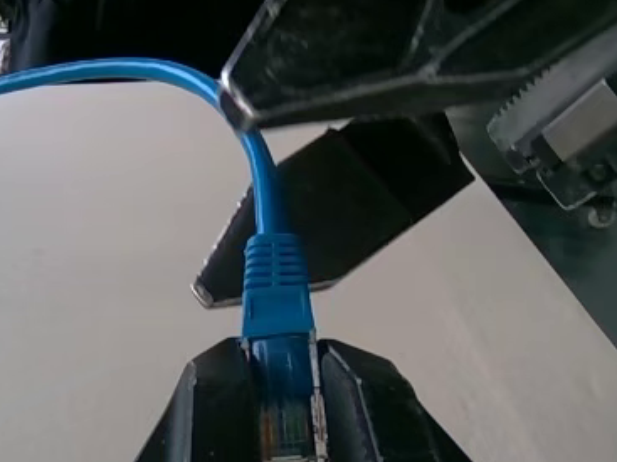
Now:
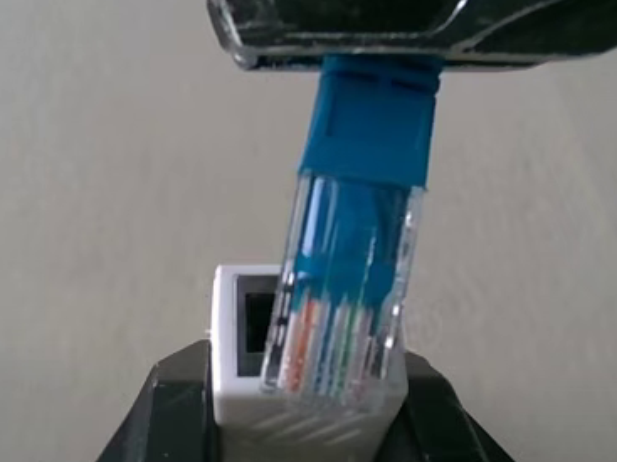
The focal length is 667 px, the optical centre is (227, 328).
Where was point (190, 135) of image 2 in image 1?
hidden
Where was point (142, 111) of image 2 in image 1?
hidden
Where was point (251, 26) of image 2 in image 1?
moved
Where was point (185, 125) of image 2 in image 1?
hidden
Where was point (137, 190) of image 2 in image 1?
out of view
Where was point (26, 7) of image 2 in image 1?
[112, 359]
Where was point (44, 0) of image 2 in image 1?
[123, 352]
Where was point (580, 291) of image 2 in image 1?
out of view
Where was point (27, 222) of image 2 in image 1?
out of view
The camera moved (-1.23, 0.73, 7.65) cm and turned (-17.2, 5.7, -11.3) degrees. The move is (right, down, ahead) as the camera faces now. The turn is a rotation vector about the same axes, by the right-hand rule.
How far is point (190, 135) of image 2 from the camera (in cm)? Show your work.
Same point in image 1: hidden, so can't triangulate
Depth by eye: about 15.3 cm
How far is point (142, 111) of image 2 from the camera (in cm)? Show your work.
Same point in image 1: hidden, so can't triangulate
Depth by eye: about 15.5 cm
